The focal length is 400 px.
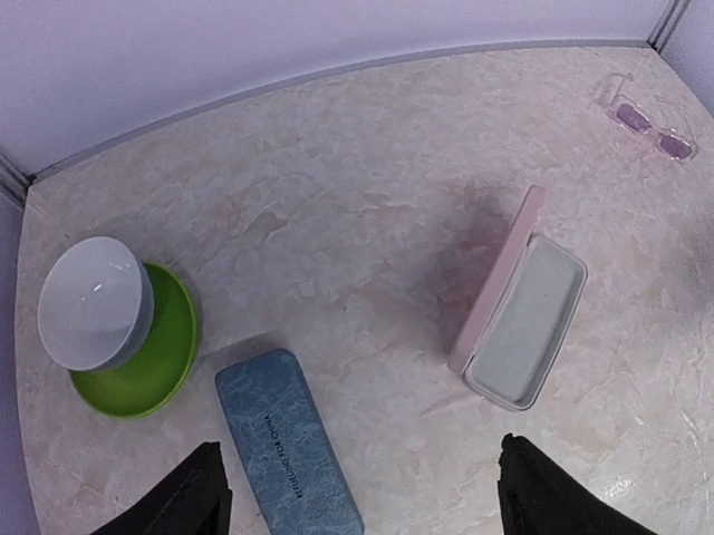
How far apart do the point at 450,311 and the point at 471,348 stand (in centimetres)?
9.1

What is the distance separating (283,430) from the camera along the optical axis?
270 mm

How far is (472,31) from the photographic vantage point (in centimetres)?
49.3

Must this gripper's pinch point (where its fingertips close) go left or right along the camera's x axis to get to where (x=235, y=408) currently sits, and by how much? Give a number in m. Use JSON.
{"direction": "left", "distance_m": 0.094}

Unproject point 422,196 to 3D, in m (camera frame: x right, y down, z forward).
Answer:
(0.064, -0.072, 0.388)

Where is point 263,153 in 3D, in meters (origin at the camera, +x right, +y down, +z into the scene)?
(-0.104, -0.127, 0.414)

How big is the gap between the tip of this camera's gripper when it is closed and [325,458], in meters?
0.190

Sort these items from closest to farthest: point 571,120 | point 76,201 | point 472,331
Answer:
1. point 472,331
2. point 76,201
3. point 571,120

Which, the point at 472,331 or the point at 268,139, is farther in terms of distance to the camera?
the point at 268,139

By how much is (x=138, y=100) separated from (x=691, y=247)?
0.723m

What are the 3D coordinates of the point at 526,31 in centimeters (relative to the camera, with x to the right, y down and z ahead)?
(26.7, -37.7, 51.0)

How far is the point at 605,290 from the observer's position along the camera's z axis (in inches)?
13.60

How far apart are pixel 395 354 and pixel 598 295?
0.215 m

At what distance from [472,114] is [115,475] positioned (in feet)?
1.781

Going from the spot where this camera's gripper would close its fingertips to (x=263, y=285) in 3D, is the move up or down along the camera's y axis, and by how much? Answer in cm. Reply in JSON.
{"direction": "up", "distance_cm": 3.5}

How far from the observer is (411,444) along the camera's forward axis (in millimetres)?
296

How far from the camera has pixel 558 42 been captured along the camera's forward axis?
521mm

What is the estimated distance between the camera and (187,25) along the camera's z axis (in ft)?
1.177

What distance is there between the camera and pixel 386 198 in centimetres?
38.7

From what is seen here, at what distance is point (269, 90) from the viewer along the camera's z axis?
458 millimetres

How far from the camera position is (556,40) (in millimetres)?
524

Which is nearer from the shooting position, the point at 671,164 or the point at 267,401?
the point at 267,401

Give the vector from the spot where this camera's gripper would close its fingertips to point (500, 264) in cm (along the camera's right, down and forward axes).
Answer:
(10.0, -5.3, 17.5)

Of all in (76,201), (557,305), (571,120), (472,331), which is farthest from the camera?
(571,120)

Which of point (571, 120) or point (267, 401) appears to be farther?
point (571, 120)

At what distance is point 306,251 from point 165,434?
0.213 meters

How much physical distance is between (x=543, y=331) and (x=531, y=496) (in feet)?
0.943
